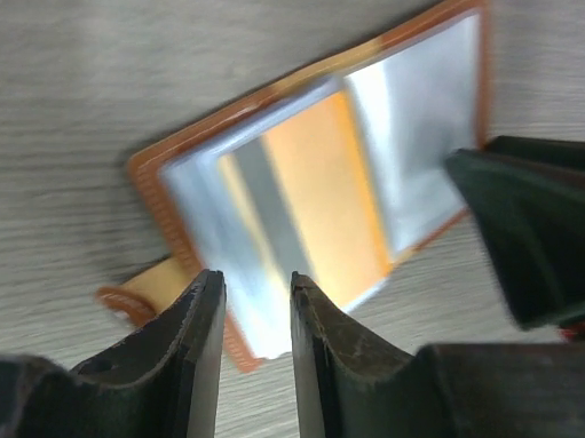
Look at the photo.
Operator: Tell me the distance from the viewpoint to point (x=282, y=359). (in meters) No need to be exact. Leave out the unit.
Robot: 0.21
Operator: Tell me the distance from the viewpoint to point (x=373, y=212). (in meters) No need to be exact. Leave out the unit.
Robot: 0.20
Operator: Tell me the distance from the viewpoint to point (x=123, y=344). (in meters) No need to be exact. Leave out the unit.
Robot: 0.09
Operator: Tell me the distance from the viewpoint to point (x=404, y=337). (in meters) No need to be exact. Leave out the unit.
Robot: 0.25
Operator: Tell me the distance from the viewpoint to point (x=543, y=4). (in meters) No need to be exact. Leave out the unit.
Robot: 0.22
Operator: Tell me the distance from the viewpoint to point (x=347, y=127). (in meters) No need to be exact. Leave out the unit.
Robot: 0.18
